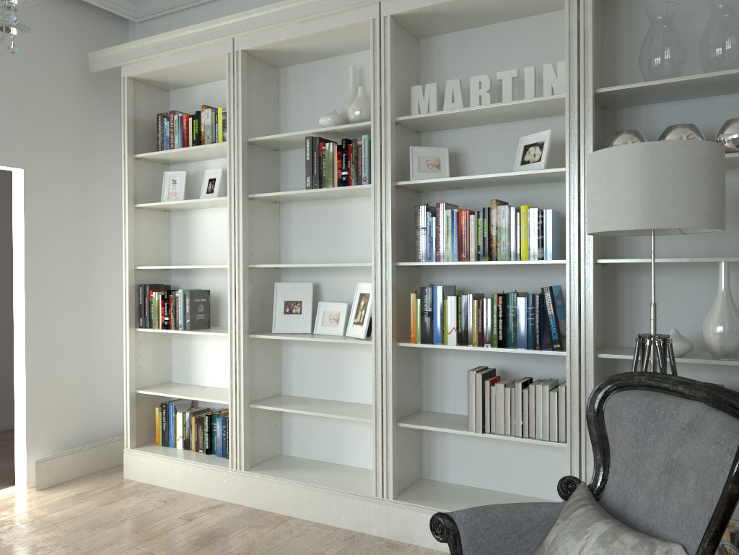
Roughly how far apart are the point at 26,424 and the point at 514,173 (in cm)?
333

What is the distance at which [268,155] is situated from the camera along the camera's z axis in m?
3.94

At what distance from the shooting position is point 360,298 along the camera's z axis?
11.7ft

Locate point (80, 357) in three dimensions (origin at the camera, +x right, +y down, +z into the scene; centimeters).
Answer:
(-197, 54, 435)

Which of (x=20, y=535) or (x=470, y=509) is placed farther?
(x=20, y=535)

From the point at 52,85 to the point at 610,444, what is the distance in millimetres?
3972

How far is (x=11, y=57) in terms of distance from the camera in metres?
3.94

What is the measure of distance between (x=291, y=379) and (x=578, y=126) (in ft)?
7.41

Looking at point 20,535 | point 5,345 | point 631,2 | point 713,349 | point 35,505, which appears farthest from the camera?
point 5,345

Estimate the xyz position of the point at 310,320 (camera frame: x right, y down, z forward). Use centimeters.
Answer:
(-35, 25, 376)

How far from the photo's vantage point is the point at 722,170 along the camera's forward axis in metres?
2.01

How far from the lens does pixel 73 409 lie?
169 inches

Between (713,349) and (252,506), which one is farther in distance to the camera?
(252,506)

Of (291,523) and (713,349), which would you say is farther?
(291,523)

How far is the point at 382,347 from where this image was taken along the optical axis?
3261 mm

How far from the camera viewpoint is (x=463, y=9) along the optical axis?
3148 mm

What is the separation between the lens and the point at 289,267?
143 inches

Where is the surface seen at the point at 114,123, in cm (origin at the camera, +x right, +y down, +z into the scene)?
(-183, -110, 459)

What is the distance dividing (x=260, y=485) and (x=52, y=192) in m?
2.32

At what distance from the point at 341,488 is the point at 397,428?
1.48ft

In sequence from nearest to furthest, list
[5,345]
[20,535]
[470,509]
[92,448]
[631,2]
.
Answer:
[470,509] < [631,2] < [20,535] < [92,448] < [5,345]

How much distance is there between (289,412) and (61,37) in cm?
288

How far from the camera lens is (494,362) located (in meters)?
3.34
